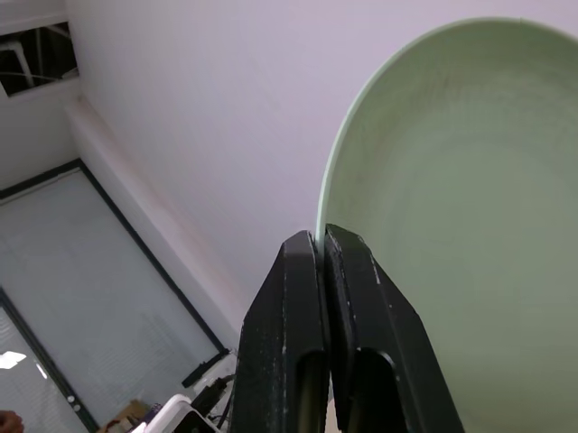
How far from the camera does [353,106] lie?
10.6 cm

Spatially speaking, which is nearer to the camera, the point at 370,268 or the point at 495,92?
the point at 370,268

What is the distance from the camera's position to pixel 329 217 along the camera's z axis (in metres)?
0.107

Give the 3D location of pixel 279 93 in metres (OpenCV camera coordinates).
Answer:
(-0.010, -0.295, 0.861)

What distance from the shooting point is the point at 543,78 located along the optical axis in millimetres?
140

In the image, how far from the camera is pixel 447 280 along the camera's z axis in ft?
0.414

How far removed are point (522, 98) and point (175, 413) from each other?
0.278 m

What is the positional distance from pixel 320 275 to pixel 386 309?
0.065 feet

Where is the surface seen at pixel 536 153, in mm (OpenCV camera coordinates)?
(105, -25, 145)

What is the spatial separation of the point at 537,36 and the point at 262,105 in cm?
83.3

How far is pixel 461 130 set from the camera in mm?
138

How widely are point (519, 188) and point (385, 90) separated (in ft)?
0.239

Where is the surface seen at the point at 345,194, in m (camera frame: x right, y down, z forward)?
(0.020, -0.007, 0.114)

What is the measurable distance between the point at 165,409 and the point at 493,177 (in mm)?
255

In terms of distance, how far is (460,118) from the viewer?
0.137 m

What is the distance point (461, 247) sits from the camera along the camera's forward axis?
0.424 ft

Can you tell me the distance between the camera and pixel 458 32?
12.1 centimetres

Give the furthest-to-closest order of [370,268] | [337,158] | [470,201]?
1. [470,201]
2. [337,158]
3. [370,268]

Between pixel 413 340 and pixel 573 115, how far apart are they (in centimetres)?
13.9

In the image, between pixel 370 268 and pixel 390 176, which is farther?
pixel 390 176

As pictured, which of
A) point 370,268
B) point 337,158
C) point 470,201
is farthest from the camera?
point 470,201

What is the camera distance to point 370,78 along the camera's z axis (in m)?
0.109
